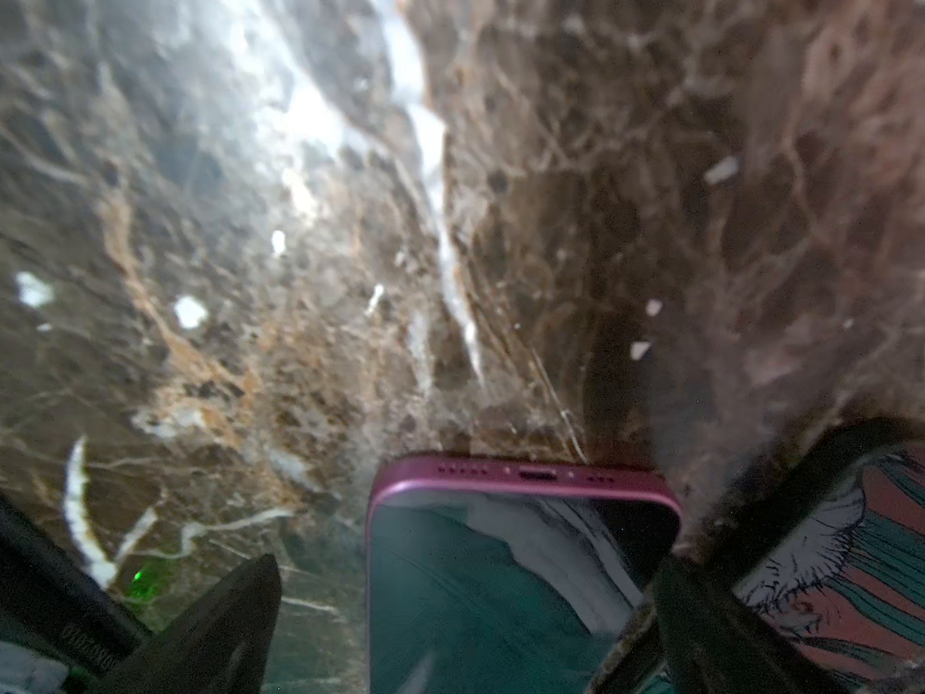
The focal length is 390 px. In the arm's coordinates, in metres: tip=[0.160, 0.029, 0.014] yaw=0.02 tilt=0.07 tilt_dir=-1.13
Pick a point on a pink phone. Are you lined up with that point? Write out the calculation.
Pink phone: at (514, 555)
Spot straight below the gripper: (464, 576)
Offset right in the picture ≈ 0.012 m
Offset up in the picture ≈ 0.007 m
Picture right, in the arm's axes = (cos(yaw), sin(yaw)) = (cos(0.02), sin(0.02)) = (1.000, 0.020)
Picture up, in the arm's axes = (-sin(yaw), cos(yaw)) = (-0.020, 1.000)
Move = offset right × picture right + offset up × picture up = 0.012 × (1.000, 0.020) + 0.007 × (-0.020, 1.000) = (0.012, 0.007) m
Goal = tip + move = (0.160, 0.029) + (0.012, 0.007) = (0.172, 0.036) m
Distance to move = √(0.012² + 0.007²) = 0.014 m
Lined up (within 0.02 m)? 0.014 < 0.02, so yes
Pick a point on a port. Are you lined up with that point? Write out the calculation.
Port: at (541, 475)
Spot straight below the gripper: (464, 576)
Offset right in the picture ≈ 0.018 m
Offset up in the picture ≈ 0.027 m
Picture right, in the arm's axes = (cos(yaw), sin(yaw)) = (cos(0.02), sin(0.02)) = (1.000, 0.020)
Picture up, in the arm's axes = (-sin(yaw), cos(yaw)) = (-0.020, 1.000)
Move = offset right × picture right + offset up × picture up = 0.018 × (1.000, 0.020) + 0.027 × (-0.020, 1.000) = (0.017, 0.027) m
Goal = tip + move = (0.160, 0.029) + (0.017, 0.027) = (0.177, 0.056) m
Distance to move = √(0.017² + 0.027²) = 0.032 m
Lined up (within 0.02 m)? 0.032 ≥ 0.02, so no
